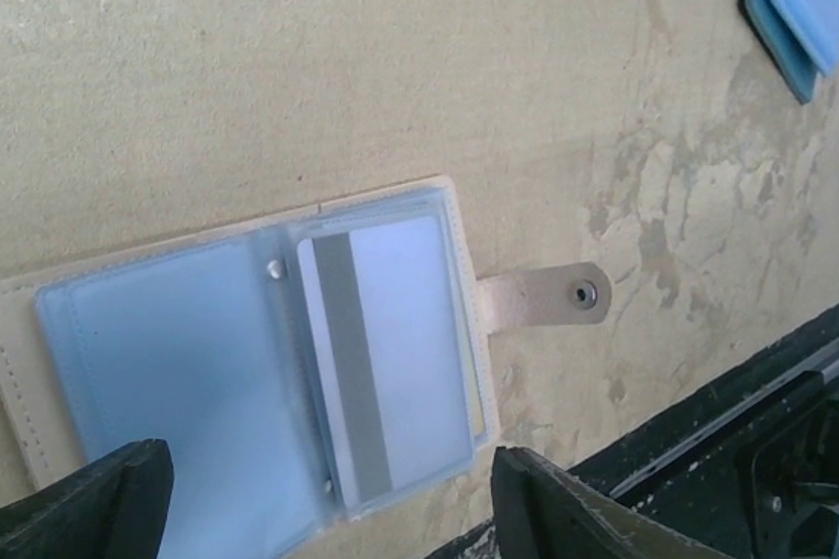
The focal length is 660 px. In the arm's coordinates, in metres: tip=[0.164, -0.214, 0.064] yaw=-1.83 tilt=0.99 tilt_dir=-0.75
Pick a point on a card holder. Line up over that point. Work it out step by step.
Card holder: pixel (167, 363)
Spot straight below the gripper: (236, 432)
Error right in the image ≈ -0.021 m
Error up in the image ≈ 0.020 m
Image right, in the arm's axes = (cos(yaw), sin(yaw)) = (cos(-1.83), sin(-1.83)) = (-0.256, -0.967)
Image up, in the arm's axes = (-sin(yaw), cos(yaw)) = (0.967, -0.256)
Move = error right · image right + error up · image up = -0.021 · (-0.256, -0.967) + 0.020 · (0.967, -0.256) = (0.025, 0.015) m
Goal = tip + move = (0.164, -0.214) + (0.025, 0.015) = (0.189, -0.199) m
Distance to move = √(0.025² + 0.015²) = 0.029 m
Already lined up (within 0.02 m)? 0.029 ≥ 0.02, so no
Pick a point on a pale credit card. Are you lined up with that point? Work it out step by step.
Pale credit card: pixel (394, 348)
Spot straight below the gripper: (236, 432)
Error right in the image ≈ 0.053 m
Error up in the image ≈ 0.025 m
Image right, in the arm's axes = (cos(yaw), sin(yaw)) = (cos(-1.83), sin(-1.83)) = (-0.256, -0.967)
Image up, in the arm's axes = (-sin(yaw), cos(yaw)) = (0.967, -0.256)
Move = error right · image right + error up · image up = 0.053 · (-0.256, -0.967) + 0.025 · (0.967, -0.256) = (0.011, -0.058) m
Goal = tip + move = (0.164, -0.214) + (0.011, -0.058) = (0.175, -0.272) m
Distance to move = √(0.011² + (-0.058)²) = 0.059 m
Lined up (within 0.02 m)? 0.059 ≥ 0.02, so no
